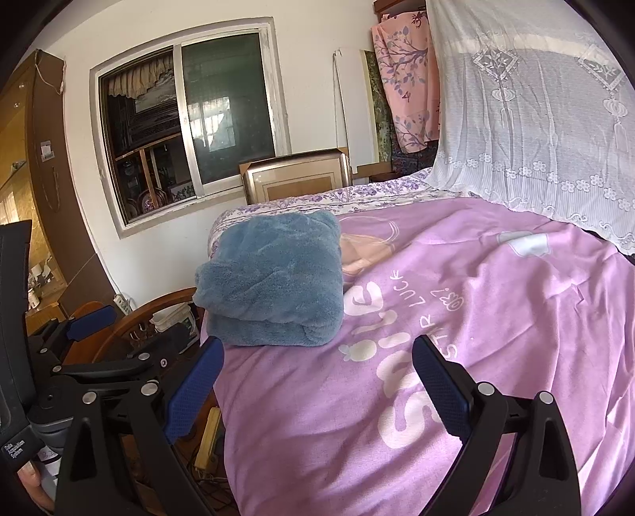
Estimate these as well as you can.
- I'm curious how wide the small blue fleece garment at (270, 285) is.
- About 17.3 cm, judging by the image.
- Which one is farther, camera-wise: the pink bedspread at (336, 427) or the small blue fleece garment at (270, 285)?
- The small blue fleece garment is further away.
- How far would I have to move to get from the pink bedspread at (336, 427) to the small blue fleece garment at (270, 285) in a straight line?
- About 16.0 cm.
